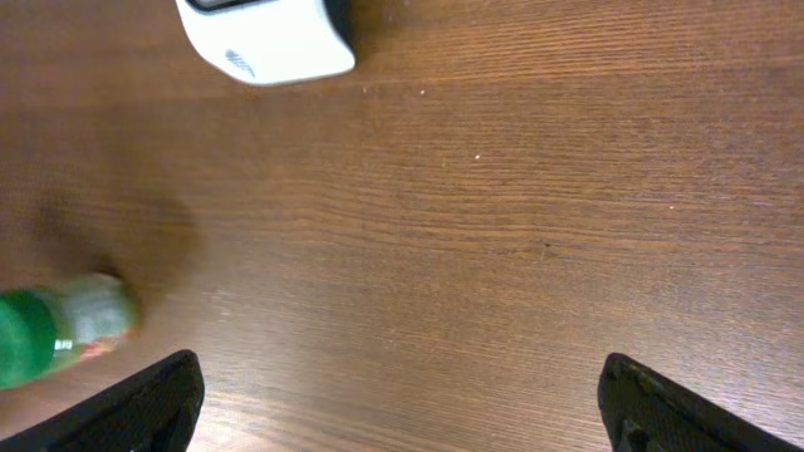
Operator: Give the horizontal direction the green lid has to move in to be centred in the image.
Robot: Right.
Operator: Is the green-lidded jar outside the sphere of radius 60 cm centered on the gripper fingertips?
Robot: Nope.
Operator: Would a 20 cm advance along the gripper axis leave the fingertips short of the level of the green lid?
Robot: Nope.
